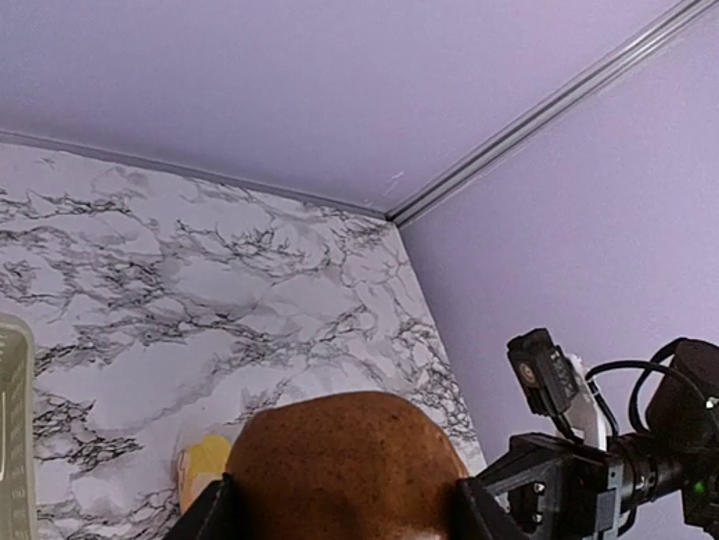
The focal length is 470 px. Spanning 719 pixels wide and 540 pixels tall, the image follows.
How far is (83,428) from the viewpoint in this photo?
33.1 centimetres

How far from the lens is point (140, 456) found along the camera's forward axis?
14.04 inches

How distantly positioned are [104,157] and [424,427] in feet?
1.690

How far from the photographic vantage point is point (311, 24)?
44.9 cm

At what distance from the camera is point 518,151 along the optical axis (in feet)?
2.559

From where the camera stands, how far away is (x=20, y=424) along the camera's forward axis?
0.244 m

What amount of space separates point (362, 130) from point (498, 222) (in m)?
0.305

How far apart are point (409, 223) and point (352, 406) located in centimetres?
83.8

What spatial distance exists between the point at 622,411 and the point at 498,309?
27.8 cm

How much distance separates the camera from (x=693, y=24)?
1.869 ft

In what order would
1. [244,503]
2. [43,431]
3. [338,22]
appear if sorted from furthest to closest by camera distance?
[338,22], [43,431], [244,503]

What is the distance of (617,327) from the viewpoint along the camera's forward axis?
65.0 centimetres

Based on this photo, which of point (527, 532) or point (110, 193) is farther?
point (110, 193)

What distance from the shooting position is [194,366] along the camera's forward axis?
44.4 cm

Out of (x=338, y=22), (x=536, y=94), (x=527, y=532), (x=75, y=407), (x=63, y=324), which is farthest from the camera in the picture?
(x=536, y=94)

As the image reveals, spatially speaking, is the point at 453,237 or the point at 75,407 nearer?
the point at 75,407

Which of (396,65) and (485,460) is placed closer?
(396,65)

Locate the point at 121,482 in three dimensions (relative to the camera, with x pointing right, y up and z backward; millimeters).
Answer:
(-199, -181, -331)

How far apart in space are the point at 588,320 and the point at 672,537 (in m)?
0.395

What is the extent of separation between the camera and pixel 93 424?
0.339 m

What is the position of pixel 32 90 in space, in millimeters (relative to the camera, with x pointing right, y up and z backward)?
(-333, 183, -373)

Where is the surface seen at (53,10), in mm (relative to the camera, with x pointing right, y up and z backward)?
(-272, 232, -311)

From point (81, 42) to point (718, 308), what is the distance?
859 mm
